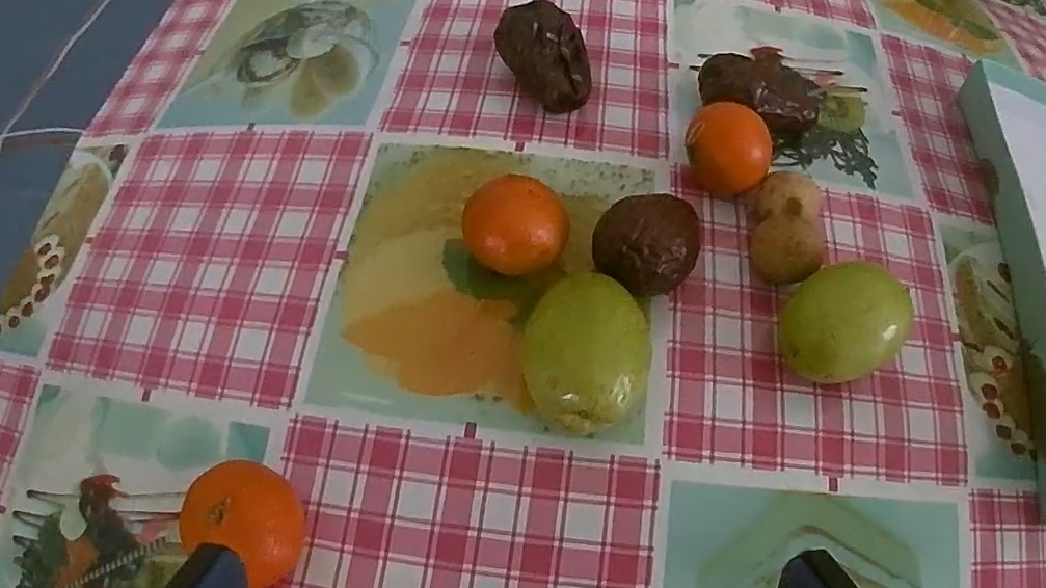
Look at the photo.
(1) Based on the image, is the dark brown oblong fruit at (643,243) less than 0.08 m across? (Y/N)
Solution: Y.
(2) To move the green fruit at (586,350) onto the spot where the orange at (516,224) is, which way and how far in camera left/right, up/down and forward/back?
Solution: Left by 0.019 m, up by 0.041 m and forward by 0.024 m.
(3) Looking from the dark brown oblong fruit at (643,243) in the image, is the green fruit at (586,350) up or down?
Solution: Down.
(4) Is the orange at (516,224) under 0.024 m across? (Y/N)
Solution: N.
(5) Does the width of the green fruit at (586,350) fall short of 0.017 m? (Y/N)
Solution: N.
